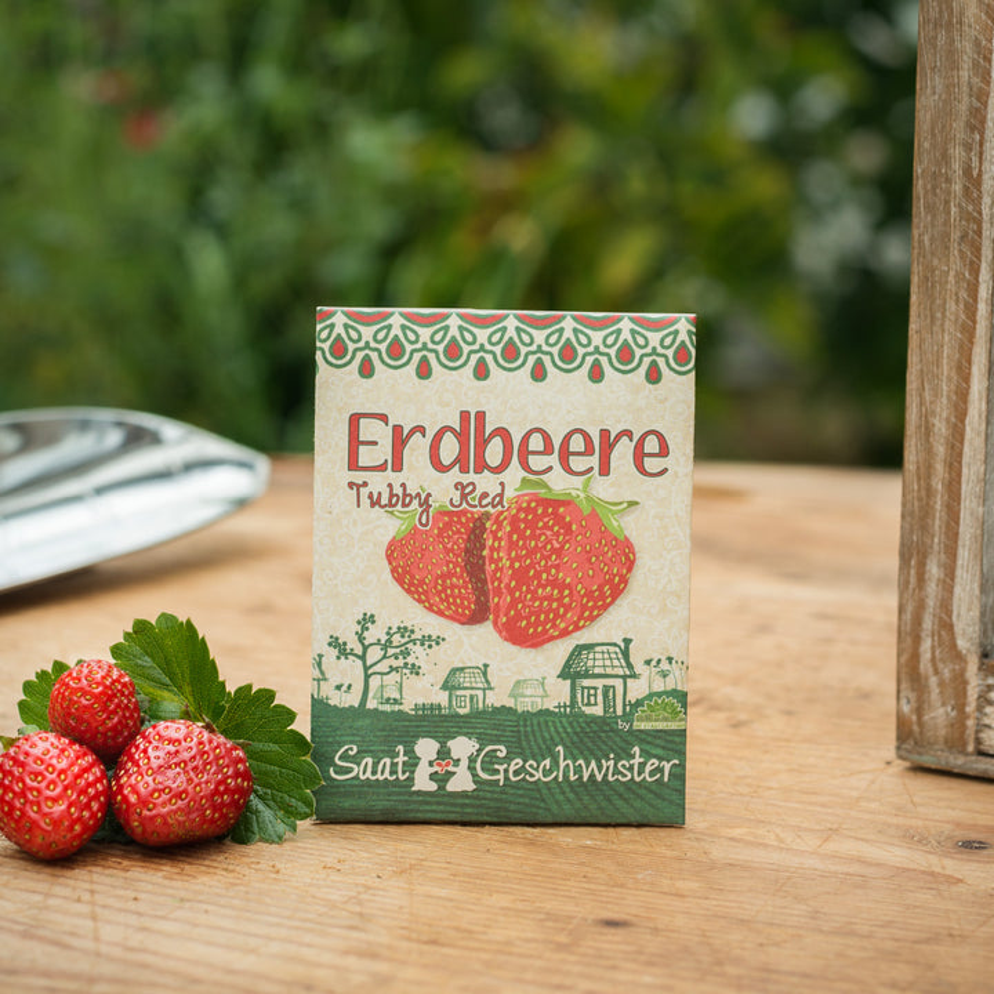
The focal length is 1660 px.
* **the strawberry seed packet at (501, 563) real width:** 8.4 cm.
